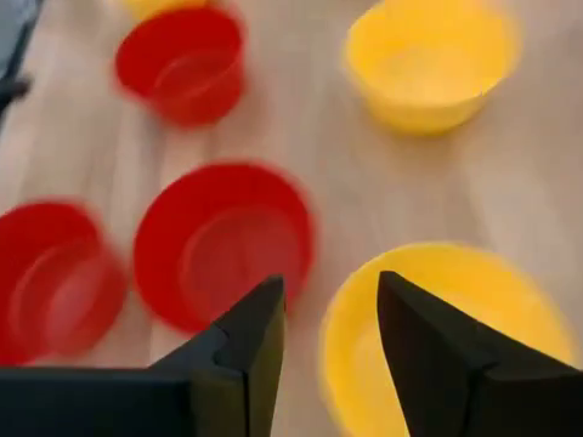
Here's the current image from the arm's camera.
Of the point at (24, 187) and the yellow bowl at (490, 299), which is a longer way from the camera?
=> the point at (24, 187)
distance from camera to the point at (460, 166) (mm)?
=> about 286 mm
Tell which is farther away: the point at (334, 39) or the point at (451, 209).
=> the point at (334, 39)
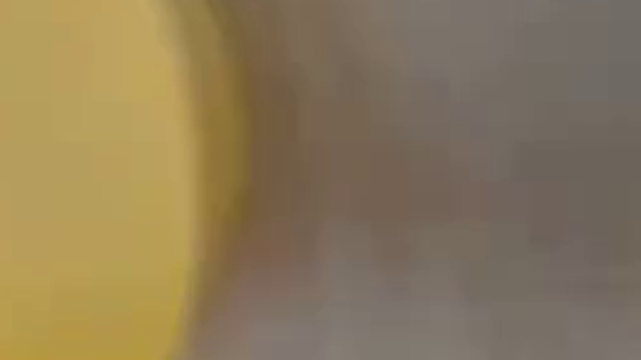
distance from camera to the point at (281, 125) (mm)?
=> about 143 mm
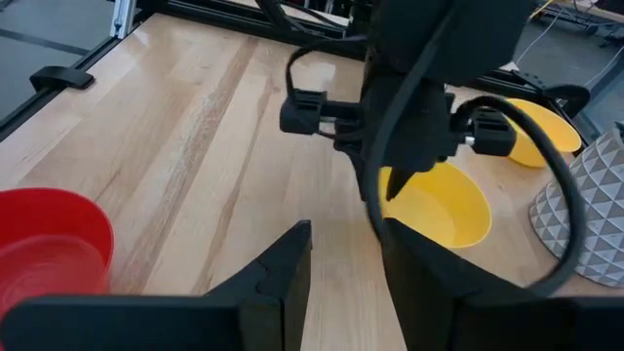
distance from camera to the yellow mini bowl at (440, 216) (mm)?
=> about 340 mm
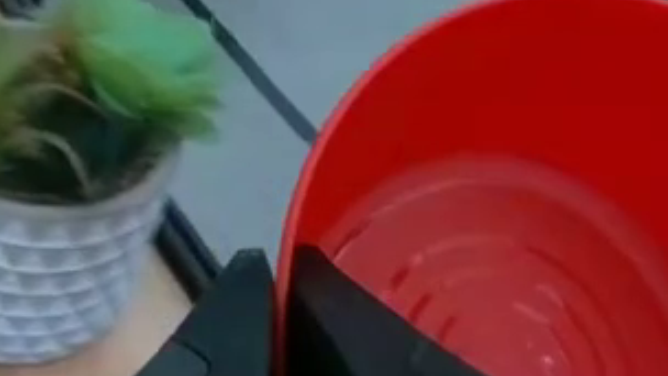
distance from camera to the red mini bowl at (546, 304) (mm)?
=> about 157 mm
